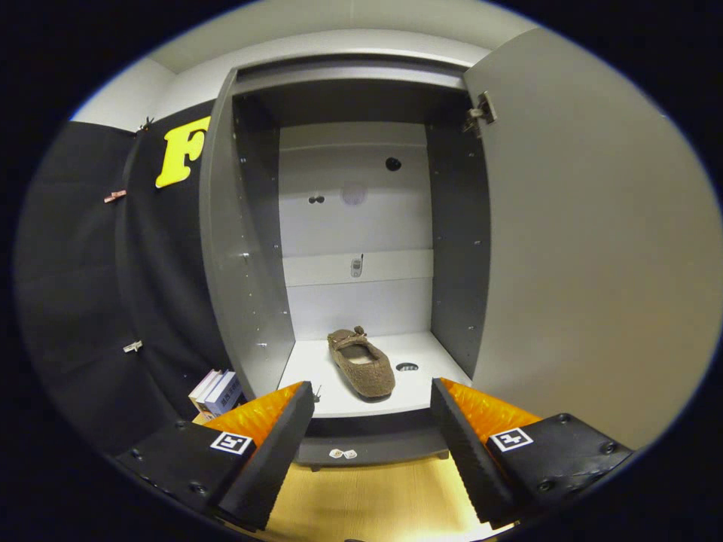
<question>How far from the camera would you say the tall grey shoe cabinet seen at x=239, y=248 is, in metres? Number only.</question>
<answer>0.320</answer>
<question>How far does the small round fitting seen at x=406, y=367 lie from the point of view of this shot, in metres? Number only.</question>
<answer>0.426</answer>
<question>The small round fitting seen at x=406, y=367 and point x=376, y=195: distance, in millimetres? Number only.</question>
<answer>425</answer>
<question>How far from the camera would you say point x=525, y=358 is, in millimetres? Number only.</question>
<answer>229</answer>
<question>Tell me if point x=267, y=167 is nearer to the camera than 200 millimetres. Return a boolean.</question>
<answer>false</answer>
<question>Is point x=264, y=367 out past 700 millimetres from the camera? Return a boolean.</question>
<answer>false</answer>
